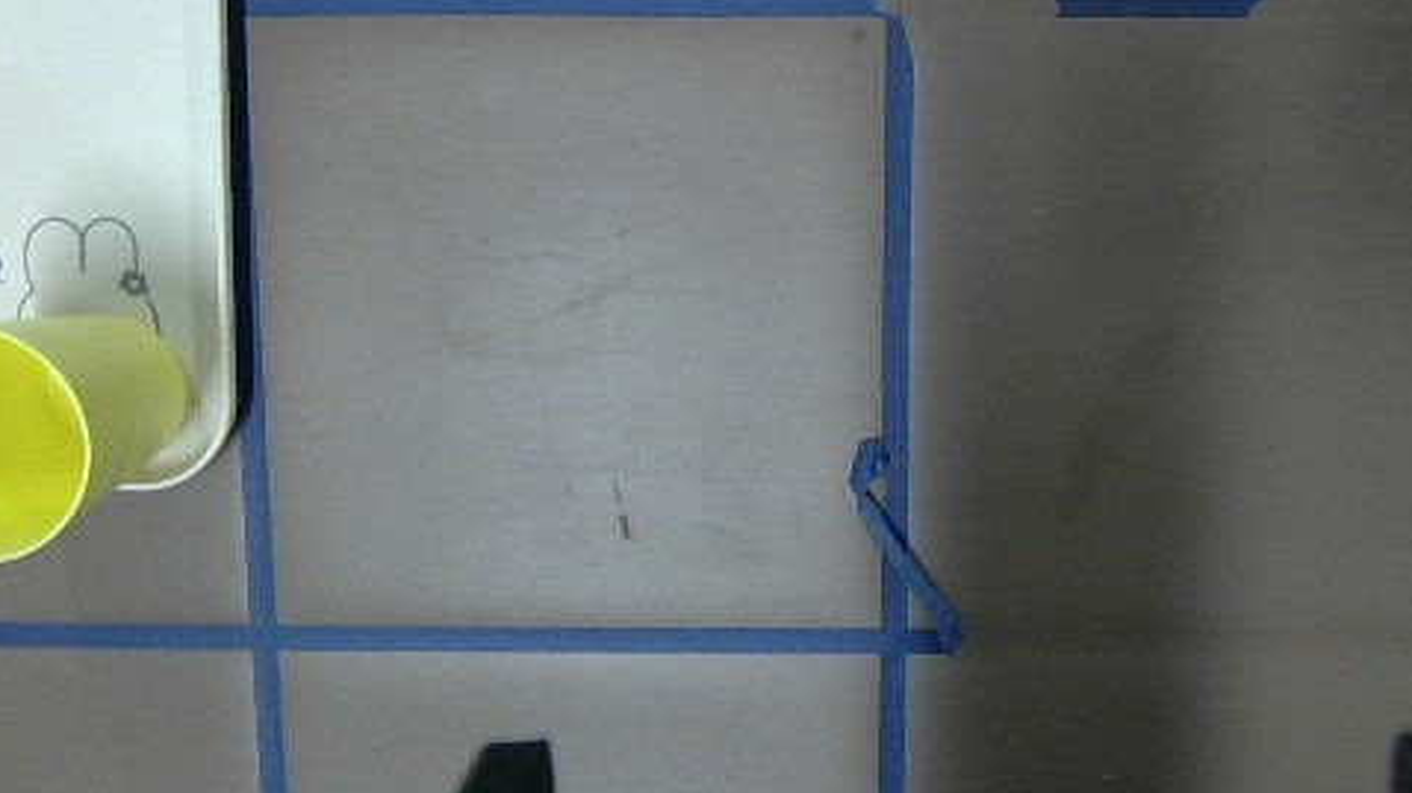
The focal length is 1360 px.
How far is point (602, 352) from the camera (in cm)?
50.3
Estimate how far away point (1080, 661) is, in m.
0.518
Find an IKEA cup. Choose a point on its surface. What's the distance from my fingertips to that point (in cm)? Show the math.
Where the fingertips would meet: at (979, 752), depth ~ 16.0 cm
IKEA cup: at (89, 431), depth ~ 42.4 cm
Forward = object depth - fingertip depth = 42.4 - 16.0 = 26.4 cm
Right of the fingertips ~ -25.8 cm
Down from the fingertips ~ -0.3 cm
Total distance = sqrt(forward**2 + right**2 + down**2) = sqrt(26.4**2 + (-25.8)**2 + (-0.3)**2) = 36.9 cm
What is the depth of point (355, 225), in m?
0.497
